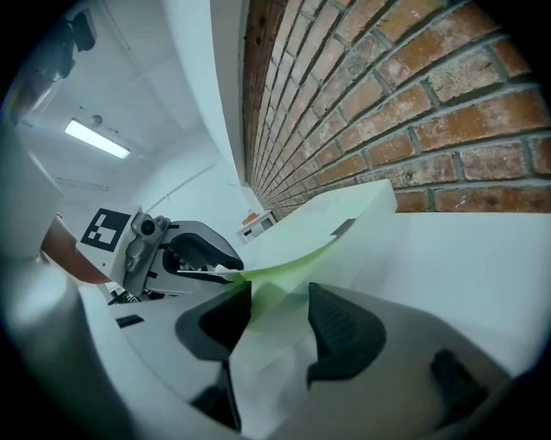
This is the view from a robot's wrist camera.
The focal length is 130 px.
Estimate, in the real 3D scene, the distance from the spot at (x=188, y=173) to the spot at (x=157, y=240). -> 9.8 feet
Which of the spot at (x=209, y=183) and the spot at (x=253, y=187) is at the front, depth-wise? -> the spot at (x=253, y=187)
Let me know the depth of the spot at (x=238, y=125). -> 2.5 feet
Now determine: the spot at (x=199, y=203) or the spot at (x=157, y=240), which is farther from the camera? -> the spot at (x=199, y=203)
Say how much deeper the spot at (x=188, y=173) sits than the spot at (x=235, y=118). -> 5.4 feet
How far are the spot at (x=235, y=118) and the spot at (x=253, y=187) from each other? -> 4.8 feet
